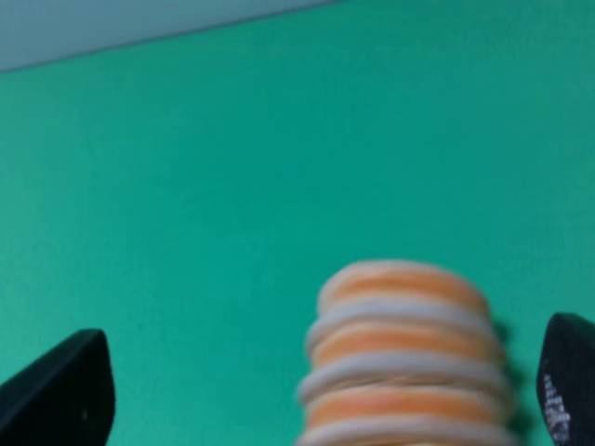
Please tell me the depth of the surface at (237,305) as seen from the camera.
10 inches
What's the extra depth of the surface at (283,34) beyond the surface at (292,244)?
4 inches
Determine the distance from the surface at (237,305) to the surface at (272,27).
8 inches
For the log: distance between the surface at (36,35) and the surface at (422,64)?
10 inches
Am I right that the surface at (36,35) is closer to the camera than the surface at (422,64), or not? Answer yes or no.
No
Tell me the distance from the camera to the surface at (272,27).
14 inches
